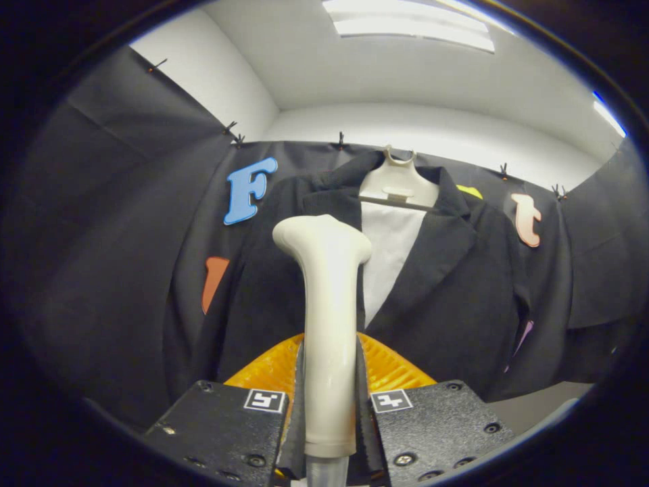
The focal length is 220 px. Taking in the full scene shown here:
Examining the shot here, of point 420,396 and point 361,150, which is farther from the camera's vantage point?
point 361,150

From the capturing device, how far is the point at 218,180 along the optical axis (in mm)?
799

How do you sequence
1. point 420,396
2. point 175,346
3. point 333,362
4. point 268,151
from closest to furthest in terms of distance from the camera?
1. point 420,396
2. point 333,362
3. point 175,346
4. point 268,151

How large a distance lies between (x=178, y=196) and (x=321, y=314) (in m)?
0.769

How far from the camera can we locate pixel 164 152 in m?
0.522

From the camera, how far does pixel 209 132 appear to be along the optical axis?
2.317 feet

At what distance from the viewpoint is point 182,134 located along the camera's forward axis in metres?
0.573

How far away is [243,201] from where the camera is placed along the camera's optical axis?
2.384 feet

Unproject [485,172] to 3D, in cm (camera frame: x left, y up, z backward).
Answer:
(-65.0, 34.1, -65.7)

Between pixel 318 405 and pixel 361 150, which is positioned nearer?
pixel 318 405

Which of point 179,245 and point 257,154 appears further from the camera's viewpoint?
point 257,154

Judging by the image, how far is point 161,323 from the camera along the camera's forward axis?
53.1cm

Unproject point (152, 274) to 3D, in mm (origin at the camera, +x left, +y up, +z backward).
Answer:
(560, -109, -531)

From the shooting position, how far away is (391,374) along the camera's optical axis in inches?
3.23

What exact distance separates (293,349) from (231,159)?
3.246 feet

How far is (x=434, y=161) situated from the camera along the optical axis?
72.8 cm

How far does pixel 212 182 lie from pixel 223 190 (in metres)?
0.071

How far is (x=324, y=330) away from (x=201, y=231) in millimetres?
757

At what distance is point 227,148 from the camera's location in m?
0.842

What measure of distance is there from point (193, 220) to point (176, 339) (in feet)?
1.682

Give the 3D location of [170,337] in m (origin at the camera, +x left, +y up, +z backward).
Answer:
(0.558, -0.379, -0.553)

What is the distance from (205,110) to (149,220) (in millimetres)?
569

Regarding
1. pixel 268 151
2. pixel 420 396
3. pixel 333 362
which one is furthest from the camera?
pixel 268 151
